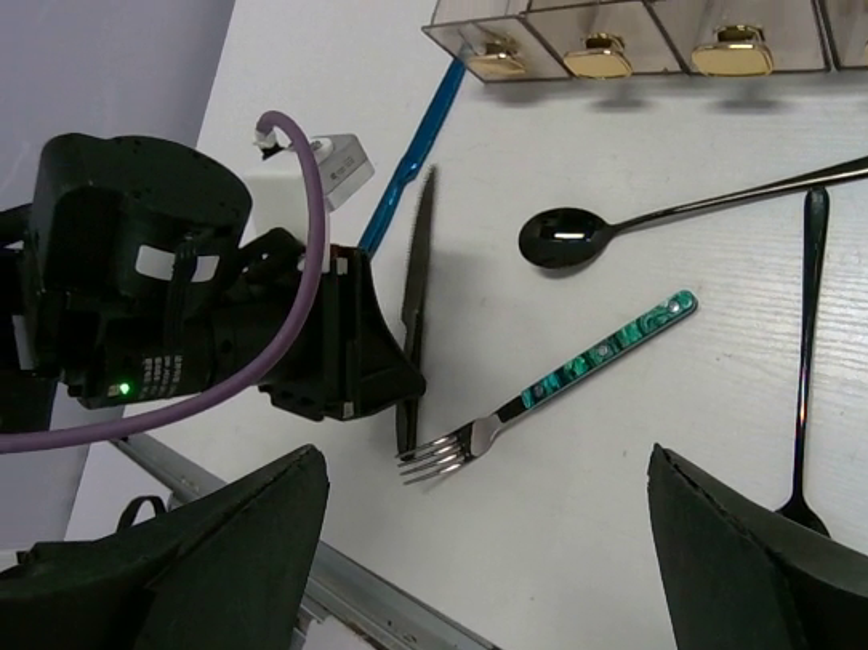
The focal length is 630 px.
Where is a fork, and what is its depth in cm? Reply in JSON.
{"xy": [601, 354], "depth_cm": 35.6}
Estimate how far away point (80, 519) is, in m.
0.701
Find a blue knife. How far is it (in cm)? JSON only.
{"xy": [409, 152], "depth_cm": 47.9}
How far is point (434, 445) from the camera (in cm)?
42.6
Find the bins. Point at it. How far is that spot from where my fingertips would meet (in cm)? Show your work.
Where the fingertips would meet: pixel (486, 463), depth ≈ 14.9 cm
Bins: pixel (737, 45), depth ≈ 30.0 cm
Ahead = object depth - fingertip depth = 30.0 - 14.9 = 15.1 cm
Right of the fingertips ≈ 11.5 cm
Down from the fingertips ≈ -18.5 cm
Total distance = sqrt(ahead^2 + right^2 + down^2) = sqrt(15.1^2 + 11.5^2 + (-18.5)^2) = 26.5 cm
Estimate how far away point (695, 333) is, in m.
0.336
